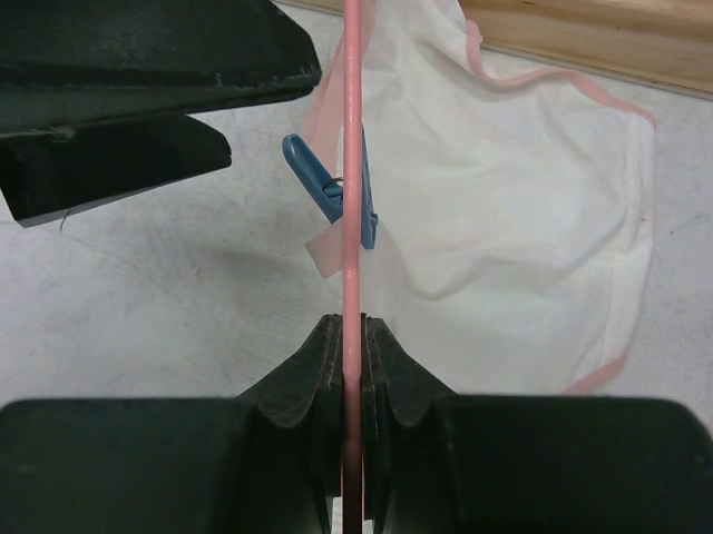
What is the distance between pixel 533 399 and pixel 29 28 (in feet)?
0.299

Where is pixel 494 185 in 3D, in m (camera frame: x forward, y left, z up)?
(0.271, -0.086, 0.050)

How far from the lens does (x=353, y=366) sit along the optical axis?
10.0 centimetres

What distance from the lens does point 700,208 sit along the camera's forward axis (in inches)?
9.84

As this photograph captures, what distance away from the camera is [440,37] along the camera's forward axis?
28.5 centimetres

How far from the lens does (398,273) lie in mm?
260

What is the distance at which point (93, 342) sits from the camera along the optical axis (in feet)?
0.890

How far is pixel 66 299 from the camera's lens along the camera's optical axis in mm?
284

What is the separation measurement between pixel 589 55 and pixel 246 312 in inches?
10.63

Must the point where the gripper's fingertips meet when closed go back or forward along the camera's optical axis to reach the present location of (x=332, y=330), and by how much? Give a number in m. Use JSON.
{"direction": "back", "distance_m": 0.026}

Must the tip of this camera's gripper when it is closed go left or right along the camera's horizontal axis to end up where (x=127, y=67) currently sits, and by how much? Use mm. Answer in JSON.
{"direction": "left", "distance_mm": 38}

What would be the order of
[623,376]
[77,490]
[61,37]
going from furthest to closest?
[623,376]
[61,37]
[77,490]

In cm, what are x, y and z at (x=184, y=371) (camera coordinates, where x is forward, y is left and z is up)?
(25.8, 10.0, -6.2)

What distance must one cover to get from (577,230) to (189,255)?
239mm

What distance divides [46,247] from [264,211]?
0.156 meters

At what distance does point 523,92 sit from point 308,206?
162 millimetres

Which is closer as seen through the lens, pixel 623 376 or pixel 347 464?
pixel 347 464

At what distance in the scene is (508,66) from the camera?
0.299 m

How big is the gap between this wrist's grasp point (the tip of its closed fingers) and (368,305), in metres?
0.107

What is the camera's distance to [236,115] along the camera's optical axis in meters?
0.315

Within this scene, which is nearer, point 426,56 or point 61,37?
point 61,37

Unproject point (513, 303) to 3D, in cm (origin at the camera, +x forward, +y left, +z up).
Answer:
(24.6, -8.9, -2.1)

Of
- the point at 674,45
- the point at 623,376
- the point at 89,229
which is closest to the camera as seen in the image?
the point at 623,376

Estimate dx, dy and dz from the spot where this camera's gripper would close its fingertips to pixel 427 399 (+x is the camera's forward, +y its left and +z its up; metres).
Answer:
(-0.073, -0.016, -0.005)

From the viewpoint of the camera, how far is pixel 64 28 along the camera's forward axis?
0.243 feet

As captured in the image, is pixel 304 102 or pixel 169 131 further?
pixel 304 102

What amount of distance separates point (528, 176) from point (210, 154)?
191 millimetres
